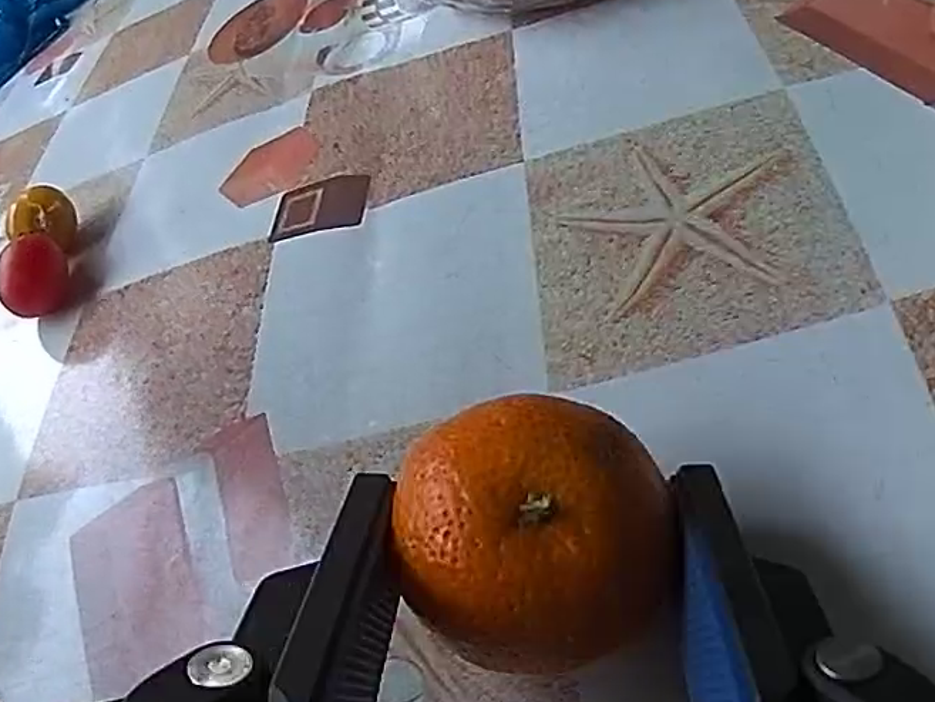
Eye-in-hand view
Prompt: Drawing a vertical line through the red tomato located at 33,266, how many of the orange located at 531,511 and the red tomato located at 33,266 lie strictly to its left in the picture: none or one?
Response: none

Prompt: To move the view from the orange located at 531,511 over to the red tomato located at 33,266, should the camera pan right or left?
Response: left

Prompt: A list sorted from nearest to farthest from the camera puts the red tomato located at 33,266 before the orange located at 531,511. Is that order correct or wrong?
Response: wrong

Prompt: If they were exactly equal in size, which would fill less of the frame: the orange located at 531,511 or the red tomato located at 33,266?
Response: the red tomato

